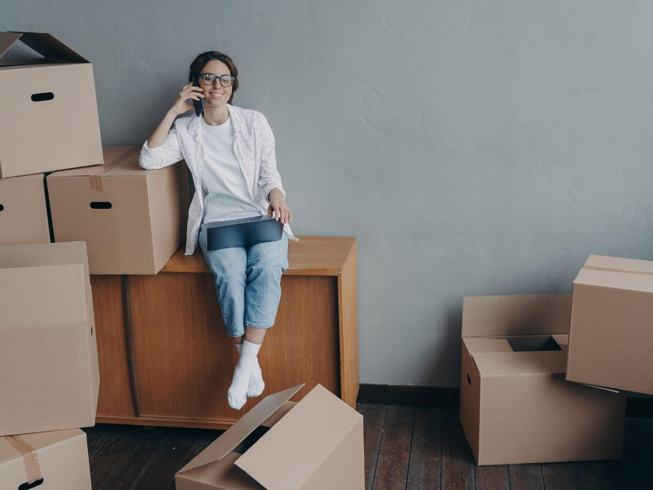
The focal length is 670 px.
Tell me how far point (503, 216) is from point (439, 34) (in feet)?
2.06

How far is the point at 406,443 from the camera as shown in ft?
7.26

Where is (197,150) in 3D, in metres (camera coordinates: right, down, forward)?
(-0.41, -0.30, 2.12)

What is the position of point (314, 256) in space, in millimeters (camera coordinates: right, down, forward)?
(-38, 38, 2148)

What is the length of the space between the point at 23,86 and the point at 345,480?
4.66ft

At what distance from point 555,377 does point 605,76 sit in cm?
94

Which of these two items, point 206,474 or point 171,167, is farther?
point 171,167

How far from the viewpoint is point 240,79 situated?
88.3 inches

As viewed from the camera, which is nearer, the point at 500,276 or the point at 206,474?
the point at 206,474

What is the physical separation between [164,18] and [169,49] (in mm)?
99

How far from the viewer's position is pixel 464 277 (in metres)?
2.31

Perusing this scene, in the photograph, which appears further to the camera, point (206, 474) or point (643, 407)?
point (643, 407)

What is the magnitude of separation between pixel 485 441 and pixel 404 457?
0.27 m

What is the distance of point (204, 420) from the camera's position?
89.0 inches

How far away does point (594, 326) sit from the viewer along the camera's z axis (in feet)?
6.08

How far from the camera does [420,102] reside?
7.11 feet

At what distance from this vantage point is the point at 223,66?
81.9 inches

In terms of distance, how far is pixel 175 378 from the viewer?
2.24 metres

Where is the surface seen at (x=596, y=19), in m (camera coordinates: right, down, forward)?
(0.82, -0.69, 2.02)

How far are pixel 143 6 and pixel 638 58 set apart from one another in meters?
1.60

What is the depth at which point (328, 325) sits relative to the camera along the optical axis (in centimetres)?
212
